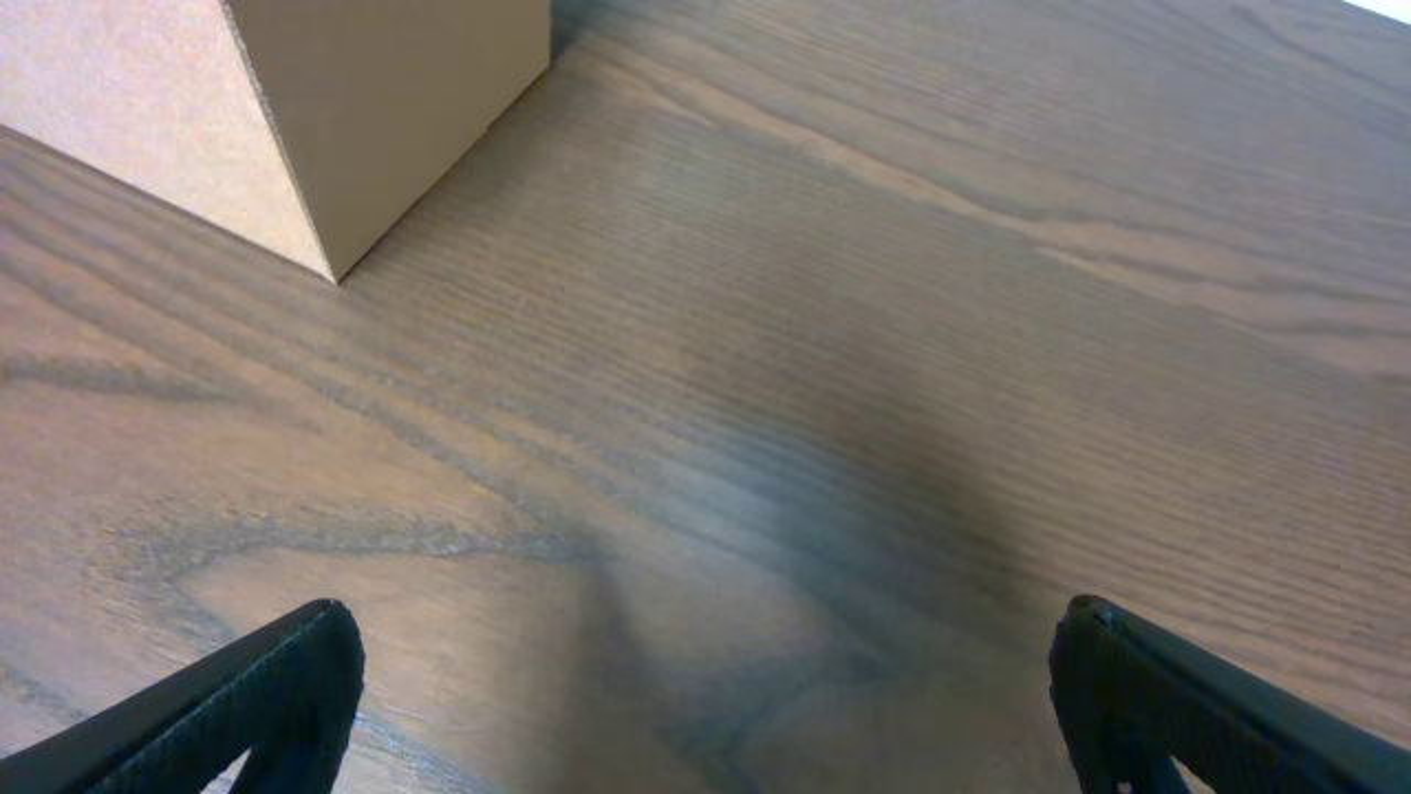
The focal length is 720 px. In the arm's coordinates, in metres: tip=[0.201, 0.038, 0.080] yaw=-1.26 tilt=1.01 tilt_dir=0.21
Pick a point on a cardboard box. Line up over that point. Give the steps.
Cardboard box: at (281, 111)
Where the gripper would land: (635, 745)
Gap right in the picture ≈ -0.101 m
Gap up in the picture ≈ 0.128 m
Picture right, in the arm's axes = (cos(yaw), sin(yaw)) = (cos(-1.26), sin(-1.26)) = (0.306, -0.952)
Picture up, in the arm's axes = (-sin(yaw), cos(yaw)) = (0.952, 0.306)
Move = gap right × picture right + gap up × picture up = -0.101 × (0.306, -0.952) + 0.128 × (0.952, 0.306) = (0.091, 0.135) m
New position = tip + move = (0.201, 0.038) + (0.091, 0.135) = (0.292, 0.173) m
Length of the move = √(0.091² + 0.135²) = 0.163 m
Lined up before moving (within 0.02 m)? 0.163 ≥ 0.02, so no
